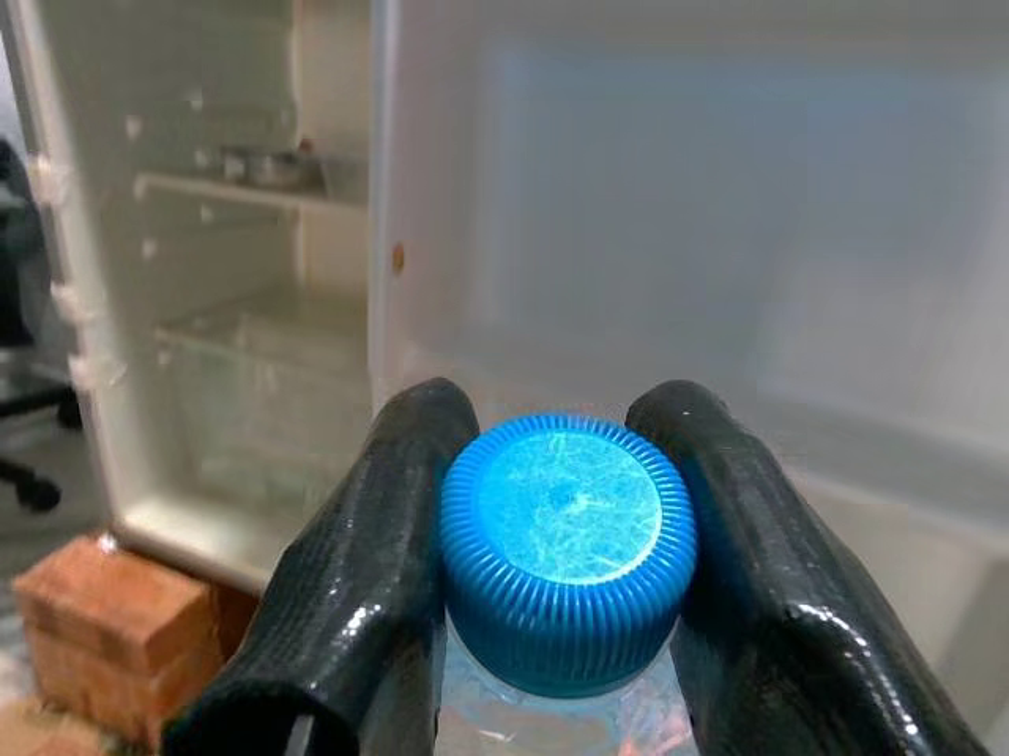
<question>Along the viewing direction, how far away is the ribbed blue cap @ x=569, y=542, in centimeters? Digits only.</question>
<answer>6.6</answer>
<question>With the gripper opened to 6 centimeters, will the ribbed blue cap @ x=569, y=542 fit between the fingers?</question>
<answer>Yes</answer>
